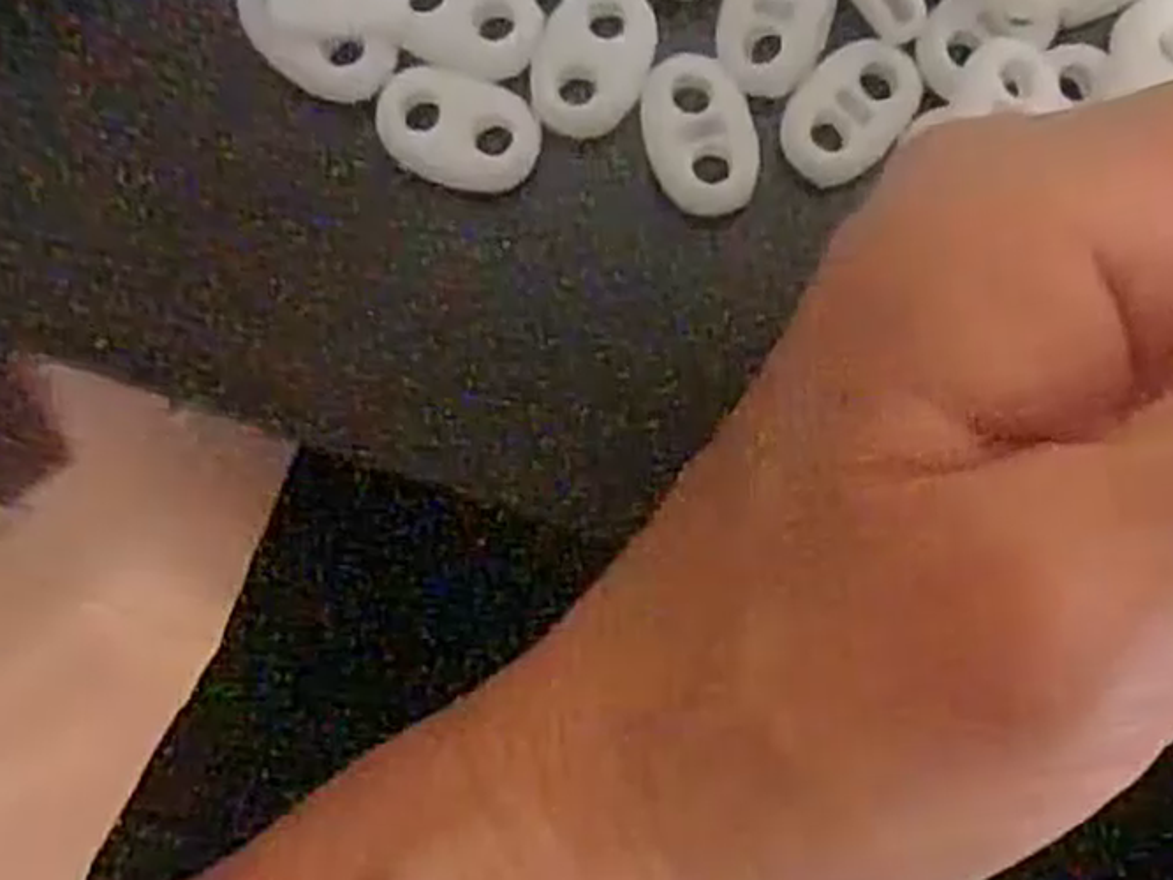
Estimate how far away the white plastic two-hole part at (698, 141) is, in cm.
17.8
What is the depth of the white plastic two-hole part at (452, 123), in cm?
17.7
